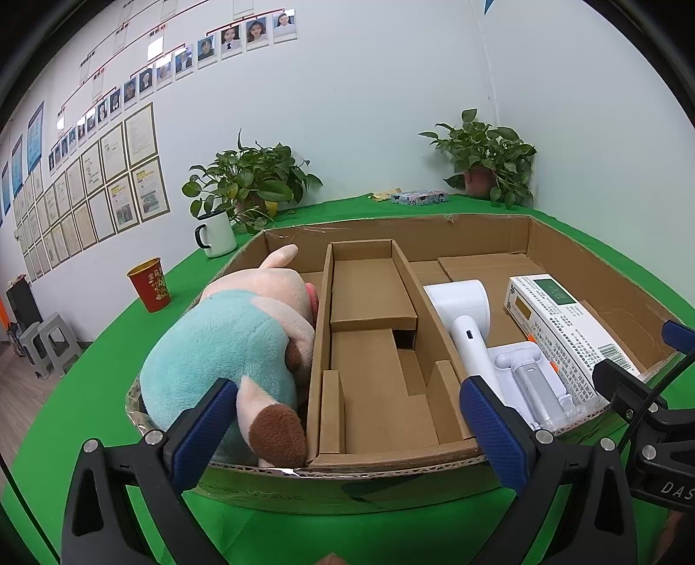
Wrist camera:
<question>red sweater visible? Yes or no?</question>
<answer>No</answer>
